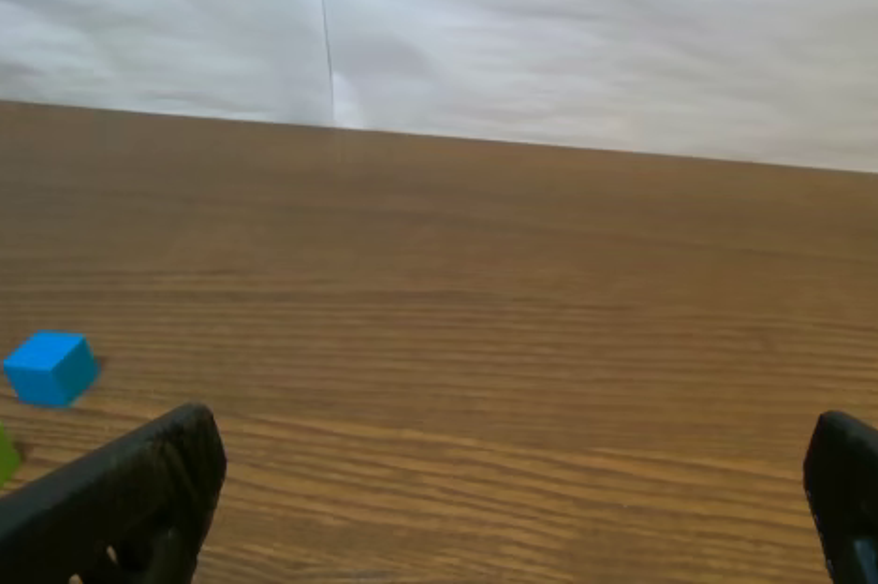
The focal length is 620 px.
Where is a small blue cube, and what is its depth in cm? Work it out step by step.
Location: (49, 365)
Endpoints: (26, 342), (78, 394)
Apparent size = √((78 - 26)² + (394 - 342)²) = 74 px
Actual size ≈ 3.7 cm
Depth = focal length × actual size / apparent size = 620 × 3.7 / 74 = 31.0 cm
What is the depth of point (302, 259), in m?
0.440
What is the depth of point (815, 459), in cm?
9.5
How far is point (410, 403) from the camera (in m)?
0.328
